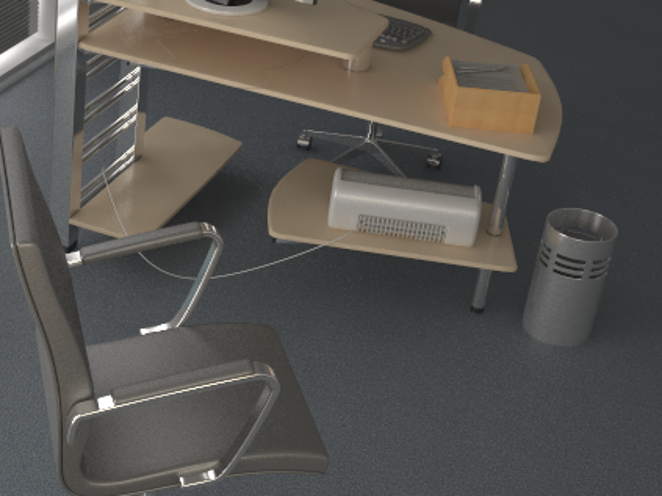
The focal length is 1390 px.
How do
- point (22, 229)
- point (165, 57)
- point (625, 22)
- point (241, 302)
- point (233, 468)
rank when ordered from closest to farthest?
point (22, 229) → point (233, 468) → point (165, 57) → point (241, 302) → point (625, 22)

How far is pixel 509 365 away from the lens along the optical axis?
165 inches

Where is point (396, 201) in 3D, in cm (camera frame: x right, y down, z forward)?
(19, -14, 411)

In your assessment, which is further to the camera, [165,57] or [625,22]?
[625,22]

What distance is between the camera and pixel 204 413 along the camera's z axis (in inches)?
113

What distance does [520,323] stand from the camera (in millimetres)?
4409

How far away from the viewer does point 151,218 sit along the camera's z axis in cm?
440

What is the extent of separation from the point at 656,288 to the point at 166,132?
5.75 ft

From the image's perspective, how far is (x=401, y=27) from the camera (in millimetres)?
4406

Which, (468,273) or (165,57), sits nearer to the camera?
(165,57)

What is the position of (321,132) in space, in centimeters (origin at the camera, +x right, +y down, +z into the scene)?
(-4, -43, 523)

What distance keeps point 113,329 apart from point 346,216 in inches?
30.2

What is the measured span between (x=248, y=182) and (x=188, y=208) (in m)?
0.32

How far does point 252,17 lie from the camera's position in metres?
3.93

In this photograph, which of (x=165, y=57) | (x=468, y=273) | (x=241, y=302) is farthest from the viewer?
(x=468, y=273)

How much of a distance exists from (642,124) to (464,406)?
2334 mm

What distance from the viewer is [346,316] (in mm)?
4304

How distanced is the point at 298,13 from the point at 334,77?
0.21 meters

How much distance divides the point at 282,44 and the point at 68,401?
6.22 ft

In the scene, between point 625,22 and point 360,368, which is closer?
point 360,368

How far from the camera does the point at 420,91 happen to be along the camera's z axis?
4019 millimetres

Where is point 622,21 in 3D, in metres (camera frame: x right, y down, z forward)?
(1.41, -1.11, 7.01)

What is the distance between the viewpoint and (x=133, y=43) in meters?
4.09
